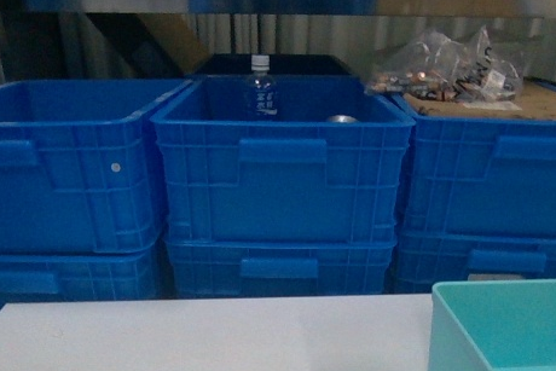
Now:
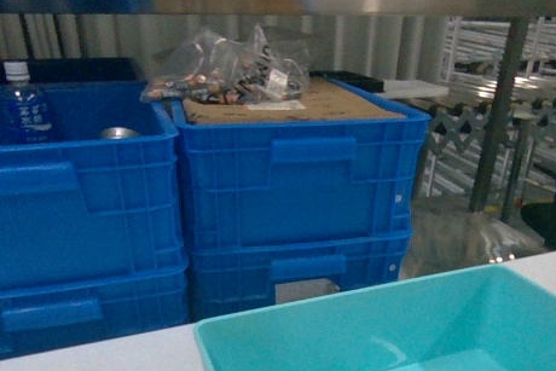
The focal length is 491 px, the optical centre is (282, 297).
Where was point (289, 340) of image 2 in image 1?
[509, 314]
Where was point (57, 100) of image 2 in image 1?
[284, 90]
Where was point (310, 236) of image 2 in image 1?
[513, 231]
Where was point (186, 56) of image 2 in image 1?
[412, 54]
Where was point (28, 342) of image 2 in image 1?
[253, 289]
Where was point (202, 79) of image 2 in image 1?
[422, 76]
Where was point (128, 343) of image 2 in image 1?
[341, 302]
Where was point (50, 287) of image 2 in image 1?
[281, 244]
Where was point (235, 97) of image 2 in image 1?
[451, 95]
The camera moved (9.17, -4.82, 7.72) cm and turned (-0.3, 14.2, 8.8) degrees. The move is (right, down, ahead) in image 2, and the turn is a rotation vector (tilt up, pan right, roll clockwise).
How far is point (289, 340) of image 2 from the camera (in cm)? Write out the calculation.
Same point in image 1: (509, 314)
Lens distortion: small
Corrected for the turn = (509, 314) rotated by (0.3, -14.2, -8.8) degrees = (374, 287)
Parallax in x = 374 - 289 = 85 px
Pixels from centre = 374 - 282 = 92 px
Depth = (focal length * move right - pixels from centre * move ahead) / parallax = (491 * 9.17 - 92 * 7.72) / 85 = (4502.47 - 710.24) / 85 = 3792.23 / 85 = 44.6 cm
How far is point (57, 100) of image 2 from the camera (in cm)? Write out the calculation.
Same point in image 1: (284, 90)
Lens distortion: small
Corrected for the turn = (284, 90) rotated by (0.3, -14.2, -8.8) degrees = (126, 91)
Parallax in x = 126 - 57 = 69 px
Pixels from centre = 126 - 282 = -156 px
Depth = (focal length * move right - pixels from centre * move ahead) / parallax = (491 * 9.17 - (-156) * 7.72) / 69 = (4502.47 - (-1204.32)) / 69 = 5706.79 / 69 = 82.7 cm
